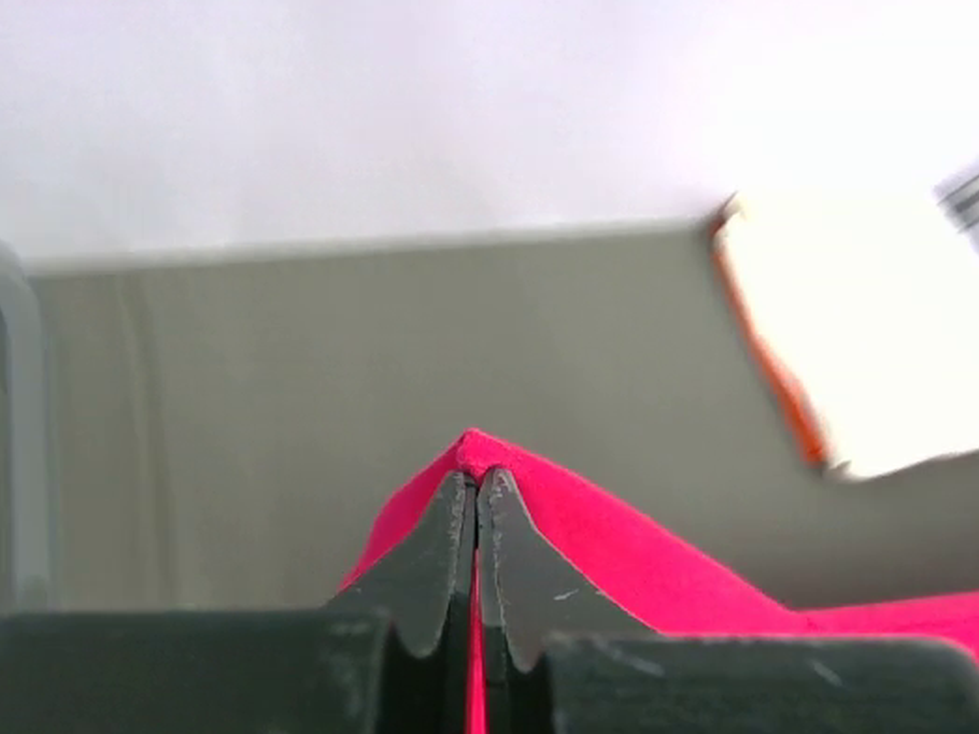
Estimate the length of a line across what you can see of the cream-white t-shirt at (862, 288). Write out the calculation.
Real size ≈ 22.8 cm
Endpoints: (814, 189), (946, 457)
Size in pixels = sqrt((946 - 814)^2 + (457 - 189)^2) = 299 px
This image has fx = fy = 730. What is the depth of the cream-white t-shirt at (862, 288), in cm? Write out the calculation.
Distance = focal length * real size / size in pixels = 730 * 22.8 / 299 = 55.7 cm
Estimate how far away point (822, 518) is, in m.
0.498
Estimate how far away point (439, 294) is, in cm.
45.9
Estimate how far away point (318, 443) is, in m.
0.392
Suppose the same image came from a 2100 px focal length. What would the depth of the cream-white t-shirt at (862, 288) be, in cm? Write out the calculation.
Distance = focal length * real size / size in pixels = 2100 * 22.8 / 299 = 160.1 cm
